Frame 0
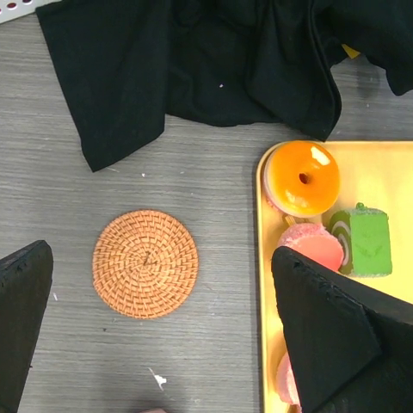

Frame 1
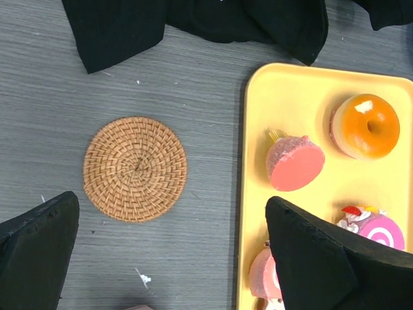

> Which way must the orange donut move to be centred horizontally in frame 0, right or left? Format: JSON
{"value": "left"}
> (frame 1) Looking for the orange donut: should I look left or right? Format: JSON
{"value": "right"}
